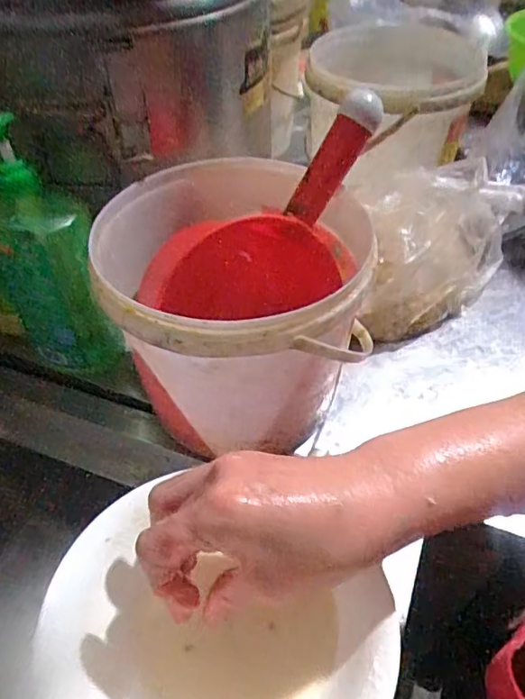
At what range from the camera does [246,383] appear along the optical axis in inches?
15.89

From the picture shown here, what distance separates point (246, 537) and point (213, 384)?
188 mm

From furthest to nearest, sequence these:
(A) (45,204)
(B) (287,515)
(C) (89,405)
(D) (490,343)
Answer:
(D) (490,343) > (C) (89,405) > (A) (45,204) > (B) (287,515)

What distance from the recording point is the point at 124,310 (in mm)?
367

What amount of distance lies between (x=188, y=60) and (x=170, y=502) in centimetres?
39.0

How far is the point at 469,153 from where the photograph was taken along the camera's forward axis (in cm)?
76.8

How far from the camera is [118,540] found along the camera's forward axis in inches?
11.47

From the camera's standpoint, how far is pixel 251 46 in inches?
18.26

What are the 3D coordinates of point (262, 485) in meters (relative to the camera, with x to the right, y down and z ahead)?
(0.000, 0.061, 0.237)

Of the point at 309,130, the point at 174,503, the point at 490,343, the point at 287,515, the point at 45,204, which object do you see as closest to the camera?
the point at 287,515

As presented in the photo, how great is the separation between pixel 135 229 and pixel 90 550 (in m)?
0.295

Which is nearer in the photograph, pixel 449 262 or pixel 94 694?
pixel 94 694

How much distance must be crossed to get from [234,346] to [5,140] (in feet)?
0.857

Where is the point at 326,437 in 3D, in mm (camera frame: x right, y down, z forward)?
(69, 95, 570)

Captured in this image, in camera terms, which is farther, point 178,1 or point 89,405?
point 89,405

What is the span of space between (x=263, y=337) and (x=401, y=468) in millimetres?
139

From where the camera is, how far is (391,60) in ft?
2.564

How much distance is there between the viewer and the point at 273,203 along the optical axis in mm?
523

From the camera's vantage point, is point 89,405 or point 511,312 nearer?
point 89,405

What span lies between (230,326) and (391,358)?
0.936ft

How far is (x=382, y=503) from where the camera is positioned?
239 millimetres

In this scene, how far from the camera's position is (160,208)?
498 mm

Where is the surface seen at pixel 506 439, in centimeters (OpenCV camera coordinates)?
(12.3, 4.5, 26.6)
